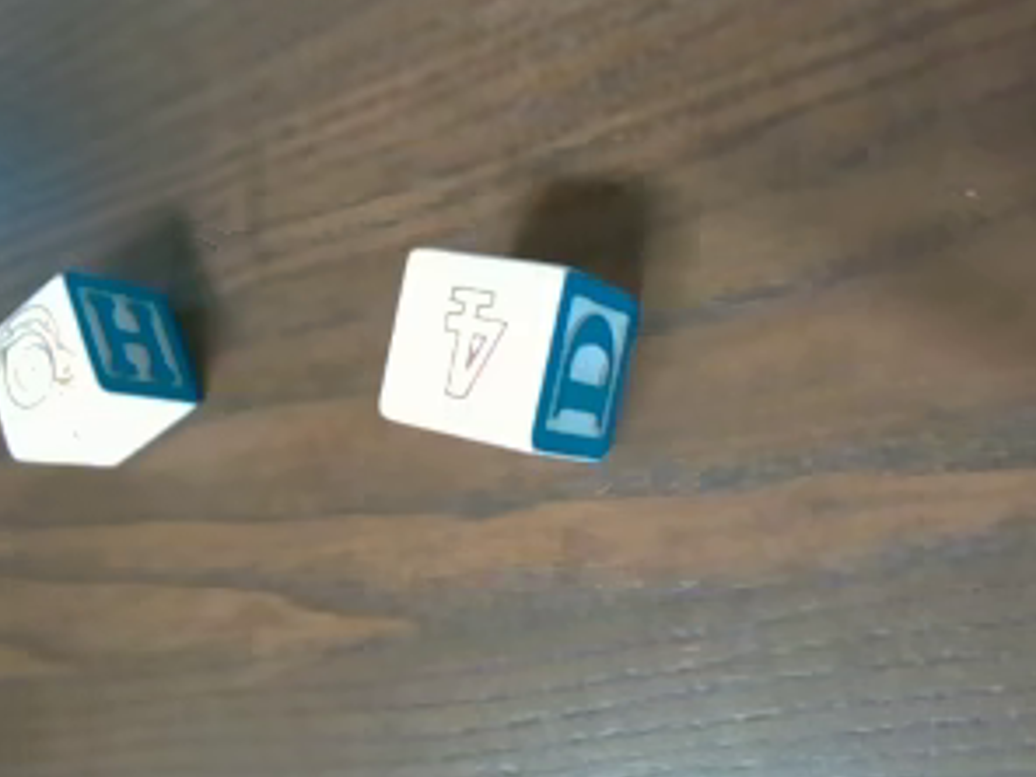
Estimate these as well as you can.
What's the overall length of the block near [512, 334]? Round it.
4 cm
